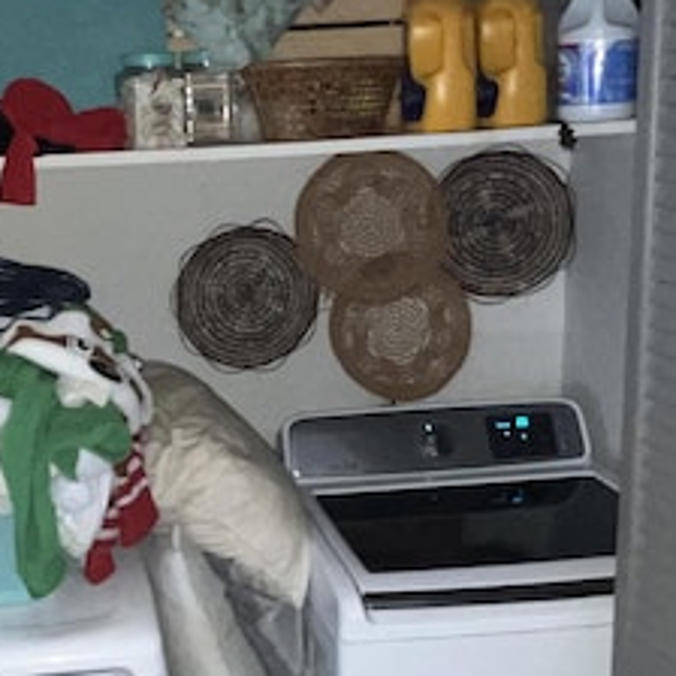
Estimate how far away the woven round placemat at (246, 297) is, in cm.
236.9
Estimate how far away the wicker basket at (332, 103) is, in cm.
182.3
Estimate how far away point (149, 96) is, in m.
1.775
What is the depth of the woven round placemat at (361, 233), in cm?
233.0
